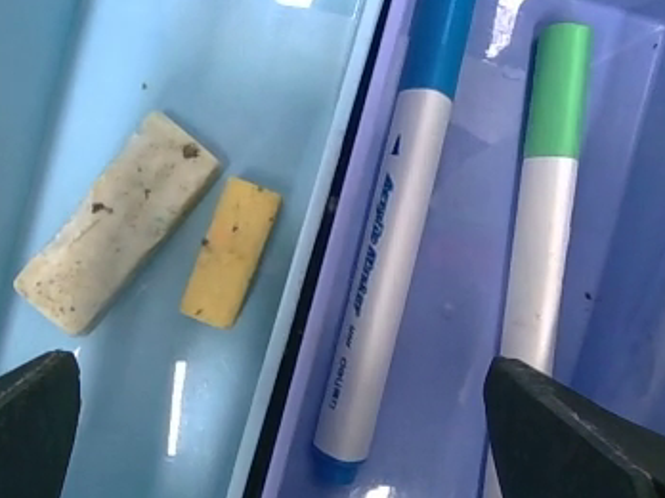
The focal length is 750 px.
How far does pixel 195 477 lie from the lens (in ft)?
0.600

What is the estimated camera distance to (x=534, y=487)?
0.123 m

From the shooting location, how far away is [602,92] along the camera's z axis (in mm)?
188

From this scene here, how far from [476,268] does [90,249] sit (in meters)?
0.093

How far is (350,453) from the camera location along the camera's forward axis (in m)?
0.177

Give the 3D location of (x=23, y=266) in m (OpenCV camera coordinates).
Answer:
(-0.077, 0.004, 0.183)

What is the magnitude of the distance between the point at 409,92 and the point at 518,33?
3.2 centimetres

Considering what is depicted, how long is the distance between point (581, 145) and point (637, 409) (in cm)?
6.6

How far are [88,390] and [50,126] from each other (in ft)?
0.217

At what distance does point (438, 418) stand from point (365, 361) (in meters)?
0.027

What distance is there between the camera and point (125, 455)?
181mm

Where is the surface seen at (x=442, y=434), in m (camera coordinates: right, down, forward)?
(0.027, 0.046, 0.186)

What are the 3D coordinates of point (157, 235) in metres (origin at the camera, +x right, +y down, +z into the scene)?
(-0.040, -0.003, 0.171)

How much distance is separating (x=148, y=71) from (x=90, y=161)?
2.6 cm

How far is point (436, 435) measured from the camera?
18.6 cm

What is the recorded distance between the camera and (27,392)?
0.391 feet

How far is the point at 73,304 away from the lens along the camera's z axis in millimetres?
171

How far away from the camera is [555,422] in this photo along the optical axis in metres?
0.115
